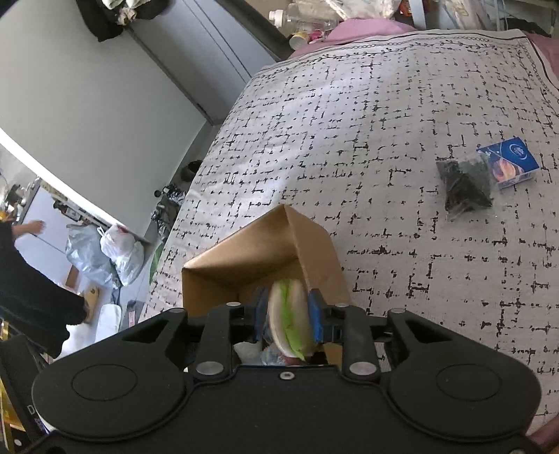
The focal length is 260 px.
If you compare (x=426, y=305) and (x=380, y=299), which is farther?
(x=380, y=299)

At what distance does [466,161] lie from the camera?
0.748 feet

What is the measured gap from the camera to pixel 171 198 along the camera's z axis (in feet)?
4.14

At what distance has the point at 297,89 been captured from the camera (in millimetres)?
500

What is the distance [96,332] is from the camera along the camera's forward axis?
117.5 cm

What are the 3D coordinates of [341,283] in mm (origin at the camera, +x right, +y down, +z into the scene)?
(52, 50, 245)

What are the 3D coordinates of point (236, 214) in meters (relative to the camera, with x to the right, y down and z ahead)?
(-0.081, -0.025, 0.412)

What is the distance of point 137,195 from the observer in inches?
48.62

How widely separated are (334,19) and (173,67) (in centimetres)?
110.5

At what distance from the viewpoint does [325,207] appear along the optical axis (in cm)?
33.0

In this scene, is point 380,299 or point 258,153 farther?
point 258,153

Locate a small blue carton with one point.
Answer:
(510, 162)

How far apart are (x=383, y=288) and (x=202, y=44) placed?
143.4cm

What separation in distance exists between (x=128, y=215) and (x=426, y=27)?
5.044 ft

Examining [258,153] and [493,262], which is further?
[258,153]

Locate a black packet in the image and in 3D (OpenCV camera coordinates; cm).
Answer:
[465,187], at (17.4, -4.2, 21.0)

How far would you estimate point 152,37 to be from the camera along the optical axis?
102.9cm

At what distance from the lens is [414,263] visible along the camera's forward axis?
0.782 ft

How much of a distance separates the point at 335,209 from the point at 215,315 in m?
0.25

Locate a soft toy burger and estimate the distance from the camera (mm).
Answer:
(288, 314), 127 mm
